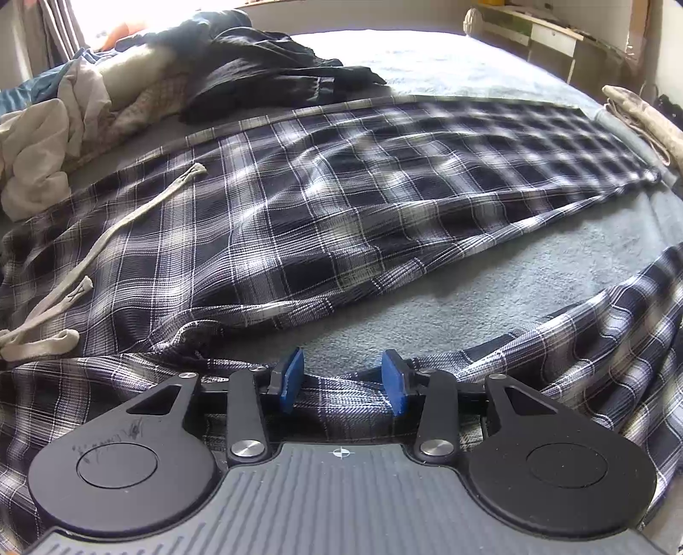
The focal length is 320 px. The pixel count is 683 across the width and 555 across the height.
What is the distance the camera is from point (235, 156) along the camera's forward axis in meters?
0.294

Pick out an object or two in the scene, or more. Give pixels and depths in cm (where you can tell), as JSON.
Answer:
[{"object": "folded tan garment", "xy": [644, 120]}, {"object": "plaid trousers", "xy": [325, 201], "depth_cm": 24.2}, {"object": "grey fuzzy blanket cover", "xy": [469, 299], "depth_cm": 19.5}]

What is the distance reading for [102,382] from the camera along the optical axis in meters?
0.147

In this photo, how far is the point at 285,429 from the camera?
13.7cm

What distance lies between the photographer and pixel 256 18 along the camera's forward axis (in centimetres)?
117.7

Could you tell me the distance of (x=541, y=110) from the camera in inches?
15.84

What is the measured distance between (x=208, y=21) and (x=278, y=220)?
0.450 m

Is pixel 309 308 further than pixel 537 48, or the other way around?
pixel 537 48

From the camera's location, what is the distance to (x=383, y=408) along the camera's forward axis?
0.137m

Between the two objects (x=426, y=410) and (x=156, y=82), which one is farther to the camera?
(x=156, y=82)

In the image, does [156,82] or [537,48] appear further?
[537,48]

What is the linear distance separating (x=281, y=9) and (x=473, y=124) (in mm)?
1530

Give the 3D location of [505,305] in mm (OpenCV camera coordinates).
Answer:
(108, 16, 193)

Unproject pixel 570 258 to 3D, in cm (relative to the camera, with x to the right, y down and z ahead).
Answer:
(18.9, -1.9, 21.5)

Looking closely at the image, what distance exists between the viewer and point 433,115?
34.9 cm

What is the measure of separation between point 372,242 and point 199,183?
0.571 ft

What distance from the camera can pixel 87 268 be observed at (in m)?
0.204

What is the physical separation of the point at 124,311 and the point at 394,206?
0.205 meters
